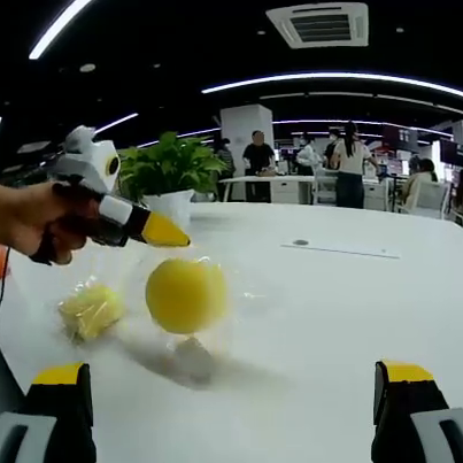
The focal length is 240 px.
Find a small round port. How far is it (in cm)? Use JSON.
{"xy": [300, 242], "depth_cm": 59.6}
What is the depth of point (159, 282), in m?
0.229
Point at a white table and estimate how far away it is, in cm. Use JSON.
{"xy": [403, 299], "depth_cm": 30.9}
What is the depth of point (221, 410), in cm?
18.4
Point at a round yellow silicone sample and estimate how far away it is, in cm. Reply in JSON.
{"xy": [185, 295], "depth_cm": 22.2}
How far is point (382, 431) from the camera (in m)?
0.057
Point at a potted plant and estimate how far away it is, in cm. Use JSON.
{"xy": [168, 172], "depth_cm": 68.7}
